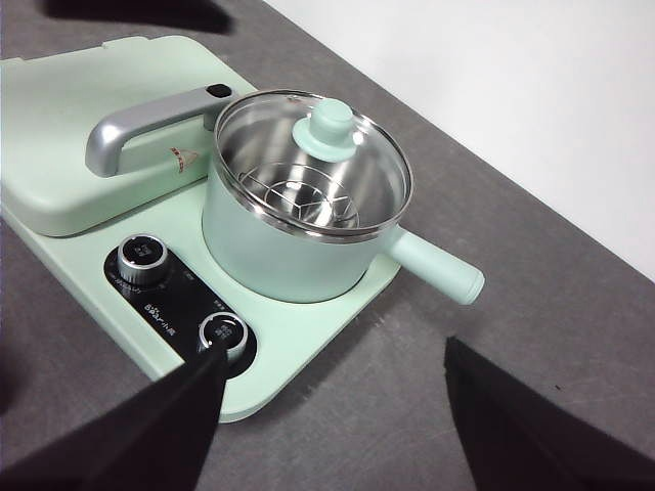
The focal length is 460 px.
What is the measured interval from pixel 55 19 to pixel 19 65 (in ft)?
0.852

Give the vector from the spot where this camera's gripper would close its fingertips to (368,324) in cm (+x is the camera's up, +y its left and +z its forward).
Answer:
(-5.0, -3.2, 32.7)

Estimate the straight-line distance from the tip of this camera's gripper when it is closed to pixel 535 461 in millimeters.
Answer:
57

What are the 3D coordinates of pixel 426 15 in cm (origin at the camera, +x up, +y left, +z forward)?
(33.6, -13.3, 68.3)

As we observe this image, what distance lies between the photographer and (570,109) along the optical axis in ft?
2.053

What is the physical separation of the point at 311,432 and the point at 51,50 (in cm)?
53.3

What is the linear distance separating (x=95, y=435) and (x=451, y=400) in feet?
0.257

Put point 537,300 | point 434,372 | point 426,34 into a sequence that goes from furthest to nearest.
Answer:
point 426,34
point 537,300
point 434,372

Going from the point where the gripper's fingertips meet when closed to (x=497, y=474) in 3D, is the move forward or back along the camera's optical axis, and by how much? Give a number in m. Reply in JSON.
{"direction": "back", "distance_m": 0.032}

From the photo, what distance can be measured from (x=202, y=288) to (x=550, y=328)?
1.285ft

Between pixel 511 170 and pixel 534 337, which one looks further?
pixel 511 170

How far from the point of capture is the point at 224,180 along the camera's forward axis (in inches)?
12.36

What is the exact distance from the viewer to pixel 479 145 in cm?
71.8

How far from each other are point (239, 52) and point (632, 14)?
514 millimetres

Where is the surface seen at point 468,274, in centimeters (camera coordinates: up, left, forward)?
(-2.4, -10.3, 36.0)

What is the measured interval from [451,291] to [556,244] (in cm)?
34.4

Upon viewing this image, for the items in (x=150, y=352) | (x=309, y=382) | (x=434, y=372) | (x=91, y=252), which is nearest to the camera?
(x=150, y=352)

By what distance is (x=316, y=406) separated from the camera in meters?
0.382

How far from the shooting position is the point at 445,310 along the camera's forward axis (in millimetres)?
495

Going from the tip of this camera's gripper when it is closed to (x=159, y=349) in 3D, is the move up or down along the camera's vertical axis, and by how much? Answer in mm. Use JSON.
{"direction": "down", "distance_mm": 42}

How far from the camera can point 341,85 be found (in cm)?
72.0

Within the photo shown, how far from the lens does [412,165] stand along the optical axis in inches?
25.43

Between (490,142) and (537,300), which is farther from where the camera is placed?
(490,142)

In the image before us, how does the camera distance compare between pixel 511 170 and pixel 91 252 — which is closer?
pixel 91 252

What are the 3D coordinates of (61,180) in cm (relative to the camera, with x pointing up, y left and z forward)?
(4.5, 19.6, 33.2)

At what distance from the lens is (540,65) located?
24.53 inches

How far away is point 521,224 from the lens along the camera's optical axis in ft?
2.096
